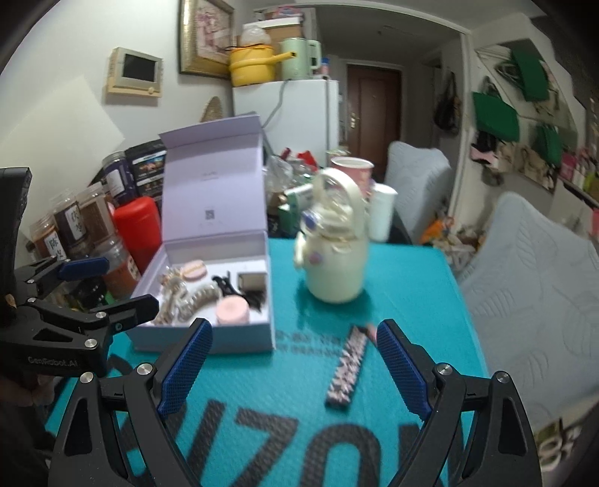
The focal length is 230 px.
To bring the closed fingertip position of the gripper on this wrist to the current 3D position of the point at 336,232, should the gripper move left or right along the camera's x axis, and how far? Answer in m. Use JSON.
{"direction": "right", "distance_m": 0.051}

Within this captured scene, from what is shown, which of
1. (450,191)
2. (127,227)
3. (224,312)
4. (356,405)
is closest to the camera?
(356,405)

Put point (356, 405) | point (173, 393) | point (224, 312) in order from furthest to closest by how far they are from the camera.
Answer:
point (224, 312), point (356, 405), point (173, 393)

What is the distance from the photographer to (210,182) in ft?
1.416

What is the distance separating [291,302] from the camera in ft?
1.182

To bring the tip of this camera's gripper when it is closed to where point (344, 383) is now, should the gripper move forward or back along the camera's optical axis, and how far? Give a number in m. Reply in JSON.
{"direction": "forward", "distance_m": 0.094}

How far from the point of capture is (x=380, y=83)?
9.045ft

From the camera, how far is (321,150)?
3.329ft

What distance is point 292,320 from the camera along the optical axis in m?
0.331

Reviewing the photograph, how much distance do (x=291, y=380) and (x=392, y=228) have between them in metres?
0.475

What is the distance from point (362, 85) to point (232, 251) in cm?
383.3

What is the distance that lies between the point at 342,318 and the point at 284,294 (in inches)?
4.13

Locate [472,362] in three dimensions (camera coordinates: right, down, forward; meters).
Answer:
(0.249, 0.150, 0.227)

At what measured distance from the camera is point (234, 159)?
0.438m

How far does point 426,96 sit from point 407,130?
768 millimetres

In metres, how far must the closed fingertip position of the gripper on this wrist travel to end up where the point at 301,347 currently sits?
0.183

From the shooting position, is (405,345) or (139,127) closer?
(405,345)

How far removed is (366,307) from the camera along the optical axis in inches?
13.51

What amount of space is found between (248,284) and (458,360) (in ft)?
1.090

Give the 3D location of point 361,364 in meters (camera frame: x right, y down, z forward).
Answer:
(0.084, 0.138, 0.261)

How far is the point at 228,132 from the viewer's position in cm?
42.8

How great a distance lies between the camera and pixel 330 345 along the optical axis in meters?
0.290

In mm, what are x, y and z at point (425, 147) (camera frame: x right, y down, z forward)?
(1769, -1458, 2504)

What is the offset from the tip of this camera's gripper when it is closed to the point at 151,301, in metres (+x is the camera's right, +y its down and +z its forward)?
(-0.092, -0.007, -0.005)

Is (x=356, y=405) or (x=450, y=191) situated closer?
(x=356, y=405)

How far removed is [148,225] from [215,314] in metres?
0.225

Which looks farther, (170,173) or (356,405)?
(170,173)
